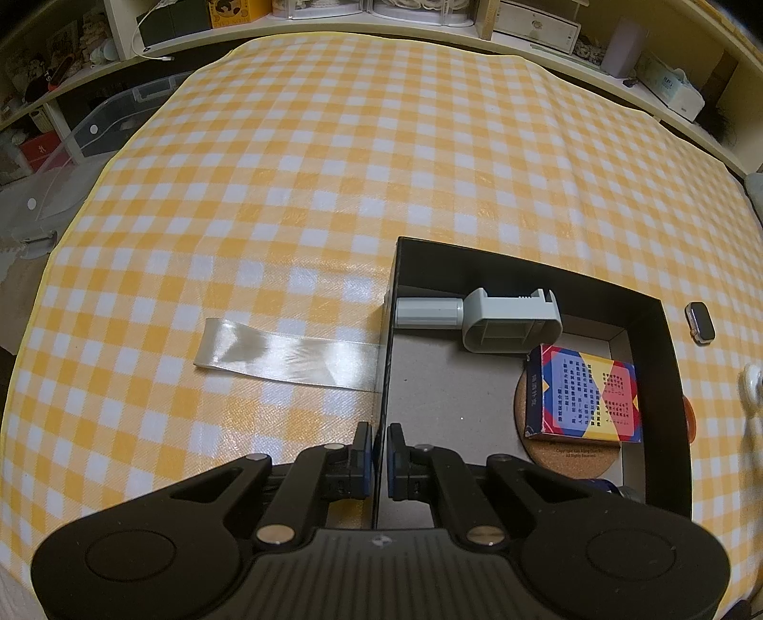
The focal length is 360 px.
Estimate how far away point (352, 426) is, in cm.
20.8
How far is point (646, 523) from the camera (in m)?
0.052
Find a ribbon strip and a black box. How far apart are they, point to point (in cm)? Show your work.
Ribbon strip: pixel (234, 347), depth ≈ 21.2 cm
Black box: pixel (433, 384), depth ≈ 22.3 cm
Offset in the image plane ≈ 12.7 cm
Depth offset = 22.3 - 21.2 = 1.1 cm
Distance = sqrt(offset in the image plane^2 + depth offset^2) = sqrt(12.7^2 + 1.1^2) = 12.7 cm
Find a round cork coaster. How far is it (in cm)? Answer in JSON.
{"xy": [571, 459], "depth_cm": 20.4}
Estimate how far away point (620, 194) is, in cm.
31.5
